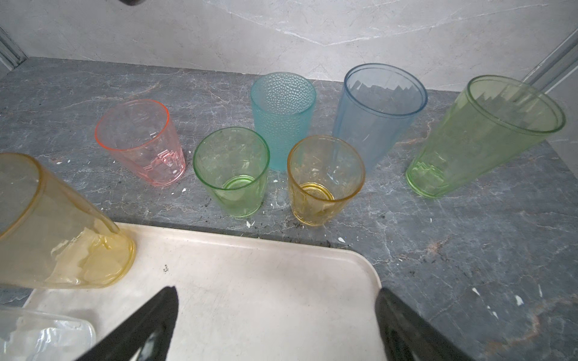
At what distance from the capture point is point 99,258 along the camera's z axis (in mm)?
198

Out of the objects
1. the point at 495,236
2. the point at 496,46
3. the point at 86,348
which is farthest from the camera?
the point at 496,46

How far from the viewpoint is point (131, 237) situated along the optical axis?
260 millimetres

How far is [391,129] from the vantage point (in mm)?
201

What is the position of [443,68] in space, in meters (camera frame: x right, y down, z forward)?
(0.350, -0.222, 0.426)

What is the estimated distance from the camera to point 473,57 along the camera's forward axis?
0.41 m

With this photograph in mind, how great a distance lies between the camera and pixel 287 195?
11.89 inches

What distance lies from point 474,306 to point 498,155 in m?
0.16

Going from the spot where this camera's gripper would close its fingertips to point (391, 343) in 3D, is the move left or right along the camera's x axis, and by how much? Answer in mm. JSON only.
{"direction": "right", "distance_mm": 46}

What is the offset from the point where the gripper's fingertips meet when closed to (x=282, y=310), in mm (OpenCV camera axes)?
(4, 83, 129)

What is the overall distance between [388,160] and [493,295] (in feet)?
0.66

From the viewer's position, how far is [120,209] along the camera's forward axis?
0.28 meters

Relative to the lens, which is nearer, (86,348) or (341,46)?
(86,348)

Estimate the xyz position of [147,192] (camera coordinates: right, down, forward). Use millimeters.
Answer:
(-192, 16, 299)

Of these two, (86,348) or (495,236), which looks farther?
(495,236)

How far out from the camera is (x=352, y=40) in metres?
0.41

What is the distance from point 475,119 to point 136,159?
36.7cm

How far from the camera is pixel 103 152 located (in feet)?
1.10

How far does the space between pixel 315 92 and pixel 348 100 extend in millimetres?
50

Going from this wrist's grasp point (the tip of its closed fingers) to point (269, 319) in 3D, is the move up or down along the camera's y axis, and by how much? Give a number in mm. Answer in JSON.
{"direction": "down", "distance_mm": 89}

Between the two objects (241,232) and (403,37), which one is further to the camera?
(403,37)

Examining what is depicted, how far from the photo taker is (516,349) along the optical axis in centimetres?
21.4

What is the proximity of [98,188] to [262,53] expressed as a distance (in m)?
0.38

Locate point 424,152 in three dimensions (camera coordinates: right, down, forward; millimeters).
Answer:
(198, -35, 274)

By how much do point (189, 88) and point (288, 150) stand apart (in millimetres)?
288

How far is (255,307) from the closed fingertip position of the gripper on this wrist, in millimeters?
155

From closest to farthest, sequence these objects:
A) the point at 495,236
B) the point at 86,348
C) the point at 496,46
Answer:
the point at 86,348 < the point at 495,236 < the point at 496,46
